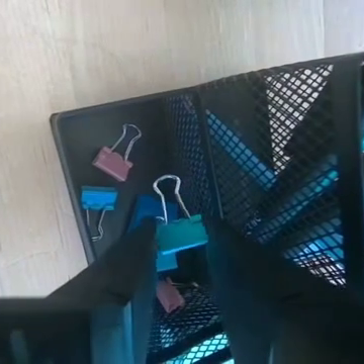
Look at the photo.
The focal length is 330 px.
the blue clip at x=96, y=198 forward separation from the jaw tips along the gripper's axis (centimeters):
4
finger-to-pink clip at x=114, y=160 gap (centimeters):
5
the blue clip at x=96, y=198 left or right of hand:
left
